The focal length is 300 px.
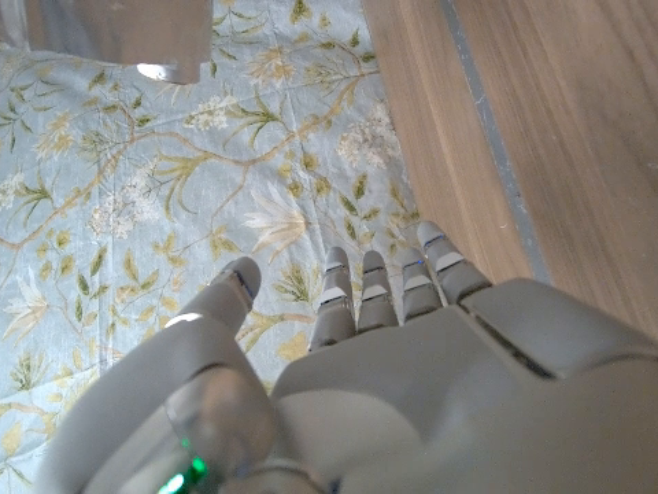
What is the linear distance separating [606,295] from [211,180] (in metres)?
0.510

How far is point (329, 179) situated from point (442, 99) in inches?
8.67

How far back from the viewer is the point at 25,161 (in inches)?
23.74

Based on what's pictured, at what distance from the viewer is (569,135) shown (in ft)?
0.573

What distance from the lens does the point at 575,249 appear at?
0.188 meters

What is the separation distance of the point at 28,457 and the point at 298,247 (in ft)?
1.536

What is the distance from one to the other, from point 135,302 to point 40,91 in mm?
539

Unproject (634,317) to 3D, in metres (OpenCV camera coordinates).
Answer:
(0.158, 0.034, 0.157)

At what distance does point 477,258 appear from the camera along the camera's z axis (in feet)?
1.065

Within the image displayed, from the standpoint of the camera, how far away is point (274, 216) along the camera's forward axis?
19.18 inches

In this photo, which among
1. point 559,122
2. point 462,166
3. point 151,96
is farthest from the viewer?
point 151,96

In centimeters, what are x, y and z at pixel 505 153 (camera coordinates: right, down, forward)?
(13.7, -6.7, 23.9)

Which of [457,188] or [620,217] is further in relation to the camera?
[457,188]

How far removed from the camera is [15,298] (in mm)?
514

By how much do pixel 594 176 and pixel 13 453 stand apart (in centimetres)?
72.5

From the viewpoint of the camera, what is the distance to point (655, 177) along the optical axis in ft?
0.440

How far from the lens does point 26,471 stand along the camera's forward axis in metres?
0.420

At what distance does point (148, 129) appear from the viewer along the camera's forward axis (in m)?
0.571

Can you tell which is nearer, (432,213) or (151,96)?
(432,213)

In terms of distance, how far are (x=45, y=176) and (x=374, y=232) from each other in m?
0.620

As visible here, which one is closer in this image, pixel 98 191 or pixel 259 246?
pixel 259 246

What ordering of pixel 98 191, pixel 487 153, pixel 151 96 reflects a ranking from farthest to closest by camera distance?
pixel 151 96 > pixel 98 191 > pixel 487 153

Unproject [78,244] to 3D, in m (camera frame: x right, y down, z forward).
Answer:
(-0.418, -0.003, 0.510)
